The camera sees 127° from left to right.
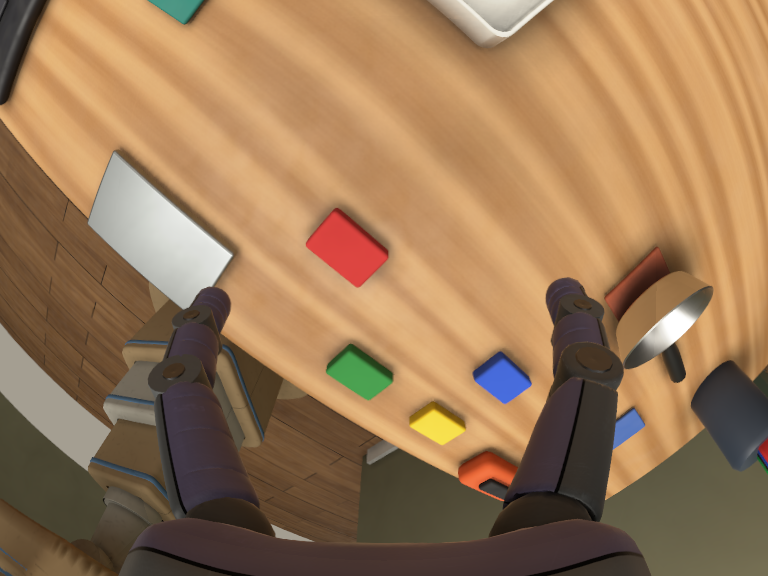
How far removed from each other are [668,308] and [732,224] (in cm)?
16.8

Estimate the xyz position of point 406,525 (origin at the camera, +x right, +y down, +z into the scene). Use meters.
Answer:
(0.080, 0.850, 1.039)

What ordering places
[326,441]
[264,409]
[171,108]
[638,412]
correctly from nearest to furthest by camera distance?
[171,108], [638,412], [264,409], [326,441]

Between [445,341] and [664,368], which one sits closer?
[445,341]

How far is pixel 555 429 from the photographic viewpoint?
0.064 meters

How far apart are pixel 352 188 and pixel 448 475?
3.751 feet

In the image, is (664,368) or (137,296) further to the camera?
(137,296)

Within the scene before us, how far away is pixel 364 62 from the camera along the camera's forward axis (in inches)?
7.38

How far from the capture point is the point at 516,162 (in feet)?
0.705

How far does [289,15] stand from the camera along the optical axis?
171mm

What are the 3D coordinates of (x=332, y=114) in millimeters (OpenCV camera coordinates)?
(-33, -112, 204)

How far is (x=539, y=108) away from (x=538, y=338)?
0.617 ft

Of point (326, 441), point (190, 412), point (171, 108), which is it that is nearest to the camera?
point (190, 412)

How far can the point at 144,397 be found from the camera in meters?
0.583

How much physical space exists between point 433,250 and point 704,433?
2.689ft

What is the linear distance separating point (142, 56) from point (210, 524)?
0.963 feet

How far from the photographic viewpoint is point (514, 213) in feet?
0.760

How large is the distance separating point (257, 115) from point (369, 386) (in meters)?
0.229

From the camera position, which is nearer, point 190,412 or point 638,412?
point 190,412

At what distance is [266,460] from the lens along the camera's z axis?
1614 mm

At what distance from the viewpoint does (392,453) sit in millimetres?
1401

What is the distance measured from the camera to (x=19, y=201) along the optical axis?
3.125 ft

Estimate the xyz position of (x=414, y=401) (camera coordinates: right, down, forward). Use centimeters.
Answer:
(2.9, 10.7, 31.5)
